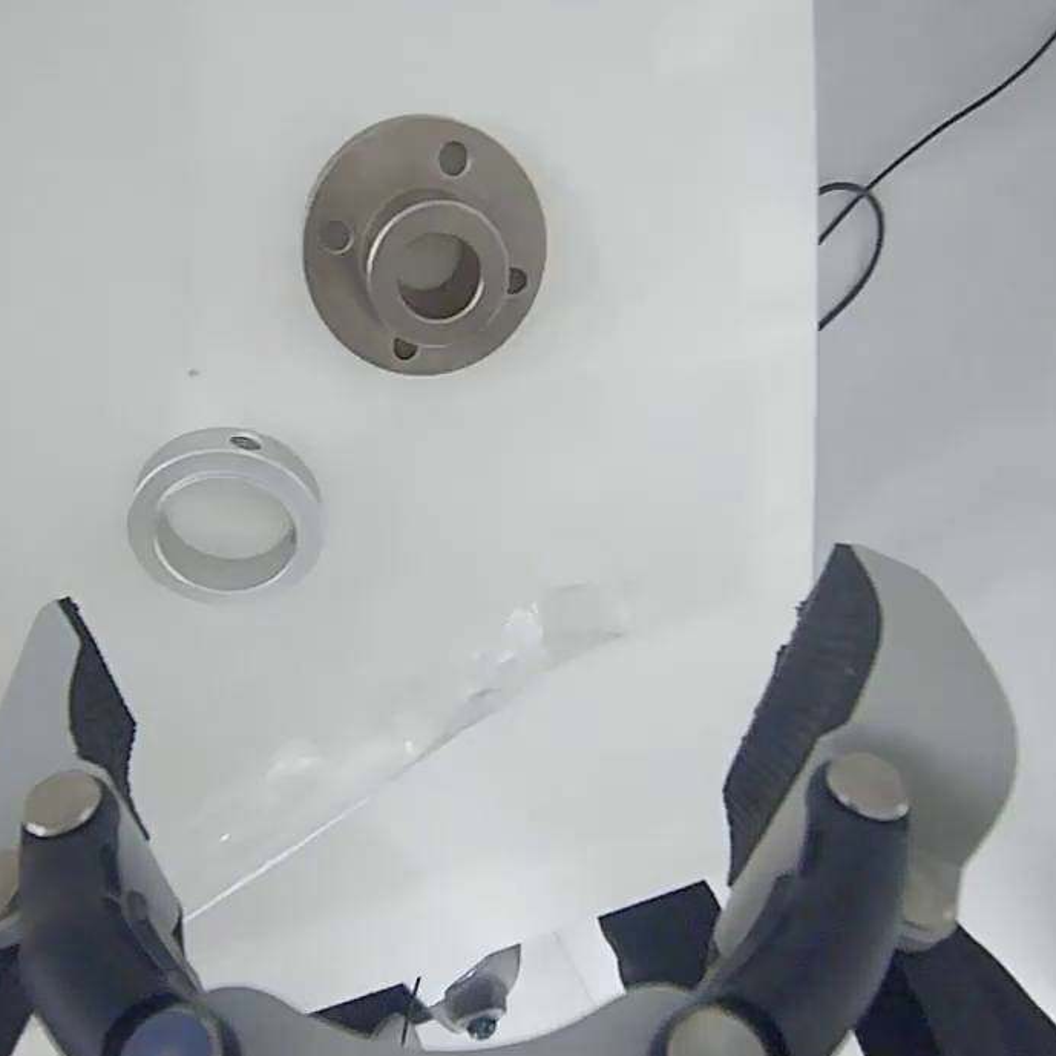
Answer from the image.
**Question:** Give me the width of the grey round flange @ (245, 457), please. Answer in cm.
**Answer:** 5.1

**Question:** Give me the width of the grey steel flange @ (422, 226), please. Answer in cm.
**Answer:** 5.3

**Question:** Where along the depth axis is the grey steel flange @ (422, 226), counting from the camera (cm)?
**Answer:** 14.9

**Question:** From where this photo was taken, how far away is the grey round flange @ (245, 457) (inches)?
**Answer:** 7.5

